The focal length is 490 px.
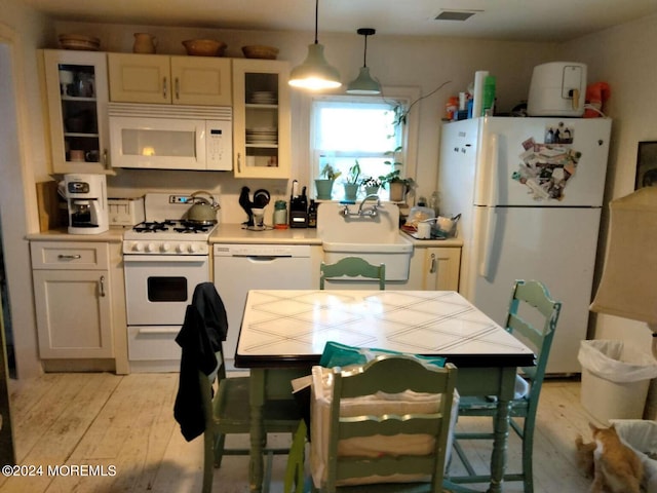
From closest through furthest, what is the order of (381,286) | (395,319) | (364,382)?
(364,382) → (395,319) → (381,286)

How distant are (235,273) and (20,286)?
4.44 feet

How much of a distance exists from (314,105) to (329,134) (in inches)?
9.6

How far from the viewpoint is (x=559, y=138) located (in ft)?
9.71

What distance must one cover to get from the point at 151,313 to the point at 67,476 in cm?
113

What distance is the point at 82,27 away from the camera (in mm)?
3418

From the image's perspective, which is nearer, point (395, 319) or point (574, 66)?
point (395, 319)

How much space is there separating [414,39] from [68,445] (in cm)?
342

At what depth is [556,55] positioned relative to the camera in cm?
370

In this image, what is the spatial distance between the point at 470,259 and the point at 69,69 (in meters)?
2.91

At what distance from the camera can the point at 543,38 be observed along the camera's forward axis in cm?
355

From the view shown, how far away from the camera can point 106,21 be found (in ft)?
11.0

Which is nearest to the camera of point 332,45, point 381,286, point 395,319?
point 395,319

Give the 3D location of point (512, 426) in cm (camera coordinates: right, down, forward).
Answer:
(83, 81, 220)

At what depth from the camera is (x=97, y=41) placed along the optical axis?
10.7ft

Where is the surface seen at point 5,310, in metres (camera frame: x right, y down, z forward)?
(-2.27, 0.45, 3.42)

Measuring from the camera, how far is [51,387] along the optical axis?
10.0 ft

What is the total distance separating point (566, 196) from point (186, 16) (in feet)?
8.84

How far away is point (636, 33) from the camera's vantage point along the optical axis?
2928 mm

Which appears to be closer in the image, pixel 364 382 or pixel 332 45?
pixel 364 382

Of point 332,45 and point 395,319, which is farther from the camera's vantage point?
point 332,45

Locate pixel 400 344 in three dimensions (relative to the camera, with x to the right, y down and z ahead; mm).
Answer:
(256, 347, 1727)

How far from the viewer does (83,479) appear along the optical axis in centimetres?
222
